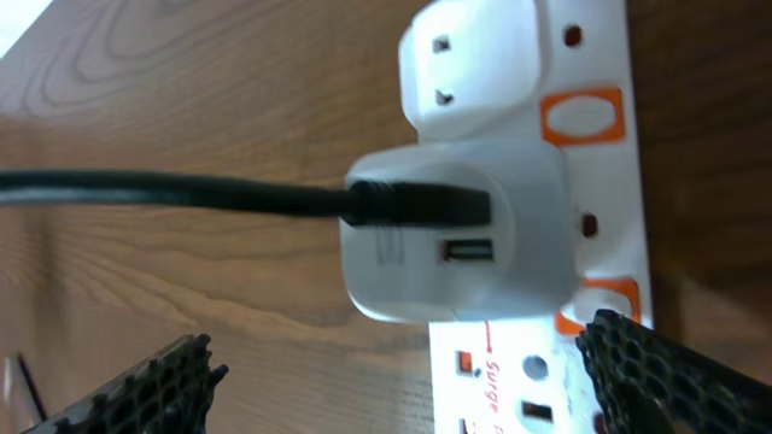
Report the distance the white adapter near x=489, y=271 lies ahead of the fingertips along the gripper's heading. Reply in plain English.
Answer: 0.5 centimetres from the fingertips.
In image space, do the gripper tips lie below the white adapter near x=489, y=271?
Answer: Yes.
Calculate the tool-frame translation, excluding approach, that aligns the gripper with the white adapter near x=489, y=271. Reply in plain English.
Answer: Shift 2.5 centimetres to the right and 2.1 centimetres up.
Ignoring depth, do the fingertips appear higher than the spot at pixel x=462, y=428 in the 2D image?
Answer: Yes.
